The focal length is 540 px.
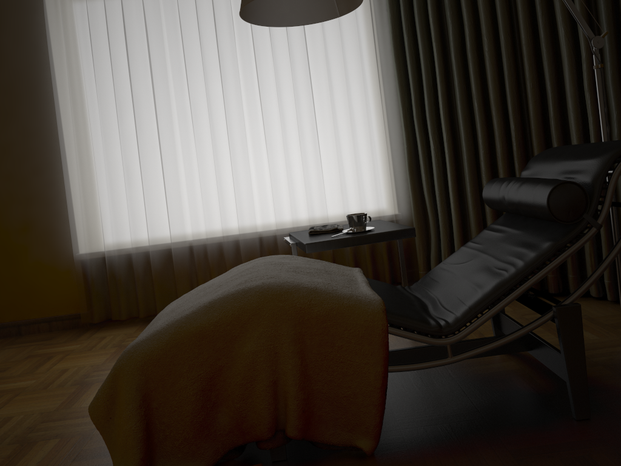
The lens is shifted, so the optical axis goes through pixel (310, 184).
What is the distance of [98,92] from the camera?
10.9 ft

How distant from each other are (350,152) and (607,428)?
2.18m

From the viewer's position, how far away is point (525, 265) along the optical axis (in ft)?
5.26

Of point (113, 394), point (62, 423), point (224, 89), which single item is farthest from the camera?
point (224, 89)

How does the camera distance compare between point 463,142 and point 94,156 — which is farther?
point 94,156

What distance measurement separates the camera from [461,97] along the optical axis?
299cm

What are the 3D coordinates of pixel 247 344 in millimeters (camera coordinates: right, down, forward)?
(-179, 456, 1532)

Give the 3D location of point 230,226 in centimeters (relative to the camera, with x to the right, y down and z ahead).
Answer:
(-51, 26, 339)

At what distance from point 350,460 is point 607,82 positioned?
81.7 inches

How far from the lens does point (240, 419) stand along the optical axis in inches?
60.6

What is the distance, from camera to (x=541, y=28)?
8.90 ft

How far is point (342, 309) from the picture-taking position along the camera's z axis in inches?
61.2

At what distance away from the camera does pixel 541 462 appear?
139 centimetres

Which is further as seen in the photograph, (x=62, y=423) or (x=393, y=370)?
(x=62, y=423)

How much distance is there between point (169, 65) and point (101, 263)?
4.35 ft

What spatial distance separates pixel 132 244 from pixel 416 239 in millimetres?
1772

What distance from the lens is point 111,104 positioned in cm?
337

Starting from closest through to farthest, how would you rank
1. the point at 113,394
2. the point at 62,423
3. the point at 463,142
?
the point at 113,394, the point at 62,423, the point at 463,142

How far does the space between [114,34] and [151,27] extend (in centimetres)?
24

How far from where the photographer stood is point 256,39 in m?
3.35

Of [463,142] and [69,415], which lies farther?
[463,142]

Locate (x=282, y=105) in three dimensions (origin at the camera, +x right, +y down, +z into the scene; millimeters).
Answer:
(-173, -499, 3367)

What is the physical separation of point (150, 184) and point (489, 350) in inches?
94.5
